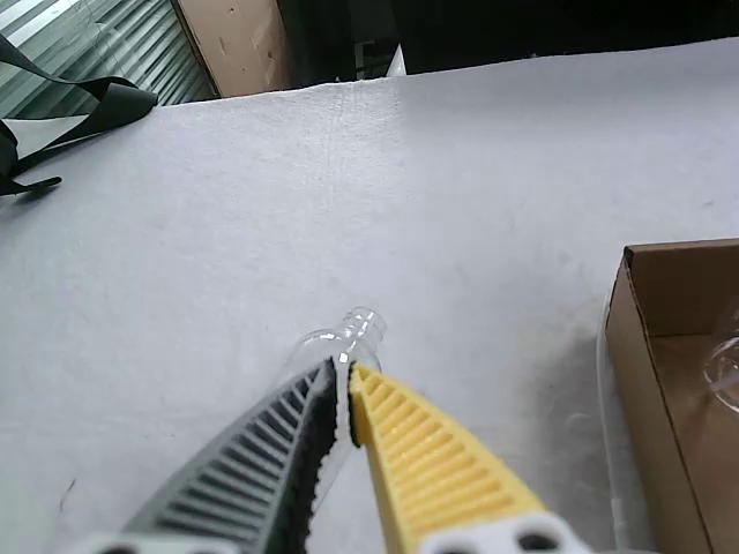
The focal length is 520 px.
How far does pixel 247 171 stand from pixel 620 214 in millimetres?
251

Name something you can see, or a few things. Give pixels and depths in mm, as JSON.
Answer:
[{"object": "uncapped bottle", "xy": [359, 328], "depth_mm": 262}]

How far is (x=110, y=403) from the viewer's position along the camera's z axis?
255 millimetres

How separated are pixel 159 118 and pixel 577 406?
1.410ft

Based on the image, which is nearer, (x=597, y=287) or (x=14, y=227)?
(x=597, y=287)

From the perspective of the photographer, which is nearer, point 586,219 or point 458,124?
point 586,219

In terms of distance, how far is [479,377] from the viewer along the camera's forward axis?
23.2 cm

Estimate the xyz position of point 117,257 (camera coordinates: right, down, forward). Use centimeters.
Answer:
(-16.2, -1.4, 33.7)

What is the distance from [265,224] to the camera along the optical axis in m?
0.336

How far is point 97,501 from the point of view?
22.1 cm

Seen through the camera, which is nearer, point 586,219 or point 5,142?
point 586,219

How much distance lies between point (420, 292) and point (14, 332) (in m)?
0.236

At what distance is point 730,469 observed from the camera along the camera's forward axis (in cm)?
18.9

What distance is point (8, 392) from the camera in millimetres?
271

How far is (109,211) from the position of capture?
37.8 centimetres

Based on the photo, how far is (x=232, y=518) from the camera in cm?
8.3

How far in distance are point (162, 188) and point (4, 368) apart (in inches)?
6.41

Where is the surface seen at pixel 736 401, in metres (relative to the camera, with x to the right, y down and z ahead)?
(0.144, 0.048, 0.205)
